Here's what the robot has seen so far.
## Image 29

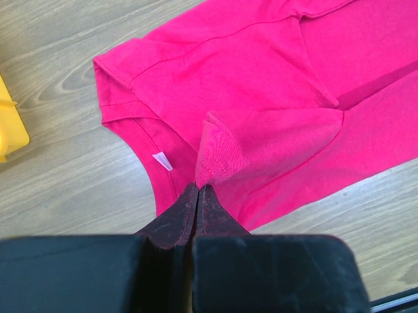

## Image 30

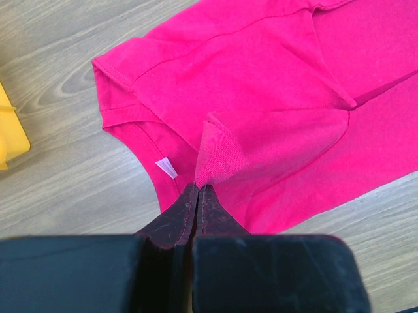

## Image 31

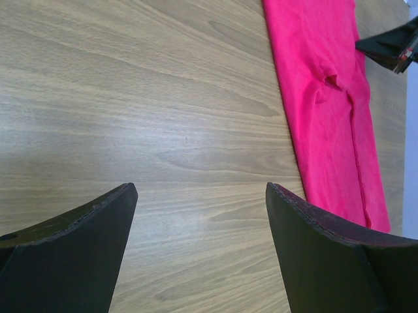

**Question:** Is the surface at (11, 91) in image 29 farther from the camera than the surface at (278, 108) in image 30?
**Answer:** yes

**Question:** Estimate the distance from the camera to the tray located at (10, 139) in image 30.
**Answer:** 0.286m

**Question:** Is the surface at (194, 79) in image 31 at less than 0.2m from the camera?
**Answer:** no

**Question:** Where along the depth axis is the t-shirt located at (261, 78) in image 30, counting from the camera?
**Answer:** 0.276m

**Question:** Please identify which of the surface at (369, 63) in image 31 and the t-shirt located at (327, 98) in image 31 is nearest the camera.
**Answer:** the t-shirt located at (327, 98) in image 31

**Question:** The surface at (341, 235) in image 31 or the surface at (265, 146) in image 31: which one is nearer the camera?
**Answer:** the surface at (341, 235) in image 31

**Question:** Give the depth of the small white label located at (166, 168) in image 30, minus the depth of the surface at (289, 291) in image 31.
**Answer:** 0.163m

